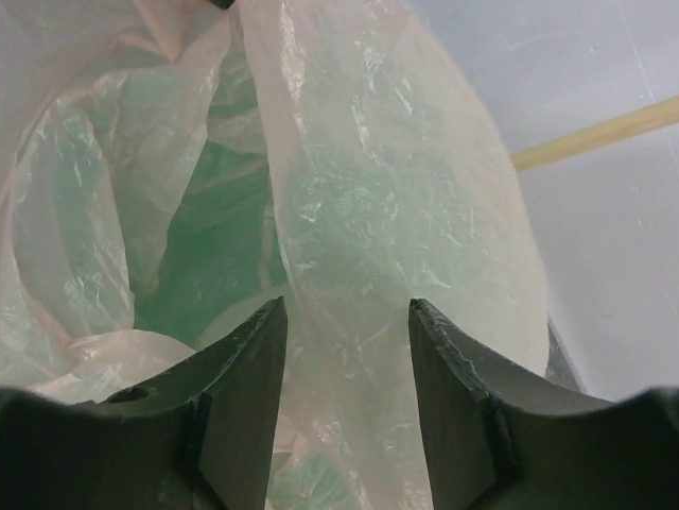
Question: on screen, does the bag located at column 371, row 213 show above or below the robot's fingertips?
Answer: Above

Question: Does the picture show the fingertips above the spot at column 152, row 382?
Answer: Yes

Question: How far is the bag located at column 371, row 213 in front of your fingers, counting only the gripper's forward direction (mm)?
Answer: 19 mm

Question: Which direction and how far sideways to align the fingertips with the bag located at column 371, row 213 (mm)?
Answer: Right: 8 mm

